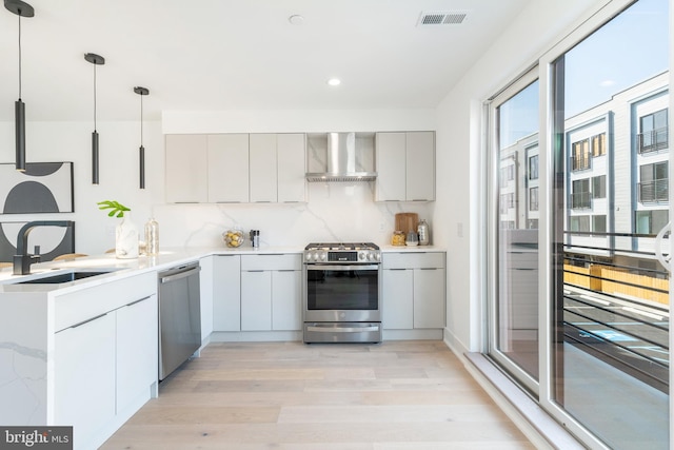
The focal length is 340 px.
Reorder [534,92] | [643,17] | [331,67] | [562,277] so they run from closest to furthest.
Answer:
1. [643,17]
2. [562,277]
3. [534,92]
4. [331,67]

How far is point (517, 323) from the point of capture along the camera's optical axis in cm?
236

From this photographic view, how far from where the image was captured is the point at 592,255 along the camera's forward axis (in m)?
1.59

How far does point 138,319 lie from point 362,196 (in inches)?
102

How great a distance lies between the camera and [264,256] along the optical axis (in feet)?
11.1

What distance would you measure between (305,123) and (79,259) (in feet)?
7.84

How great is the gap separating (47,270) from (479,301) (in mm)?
3058

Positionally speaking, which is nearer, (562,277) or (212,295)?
(562,277)

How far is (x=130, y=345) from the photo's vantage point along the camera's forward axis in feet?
6.66

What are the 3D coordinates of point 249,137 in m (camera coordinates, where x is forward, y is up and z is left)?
(3.64, 0.95, 0.95)

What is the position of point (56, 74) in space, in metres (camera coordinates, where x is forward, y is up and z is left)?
(2.72, 1.22, 2.27)

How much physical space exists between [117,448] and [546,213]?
268cm

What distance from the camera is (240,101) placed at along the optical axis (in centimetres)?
339

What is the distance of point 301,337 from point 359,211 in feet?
5.09

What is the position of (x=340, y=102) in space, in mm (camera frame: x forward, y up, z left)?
(3463, 1259, -38)

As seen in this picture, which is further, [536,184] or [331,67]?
[331,67]

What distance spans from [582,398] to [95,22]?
3461mm

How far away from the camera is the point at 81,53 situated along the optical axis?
239cm

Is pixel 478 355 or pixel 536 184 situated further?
pixel 478 355

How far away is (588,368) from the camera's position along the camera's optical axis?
5.52 feet

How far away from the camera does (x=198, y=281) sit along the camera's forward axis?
2.96m

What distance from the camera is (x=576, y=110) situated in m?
1.71

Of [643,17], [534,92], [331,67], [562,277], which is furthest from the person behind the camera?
[331,67]
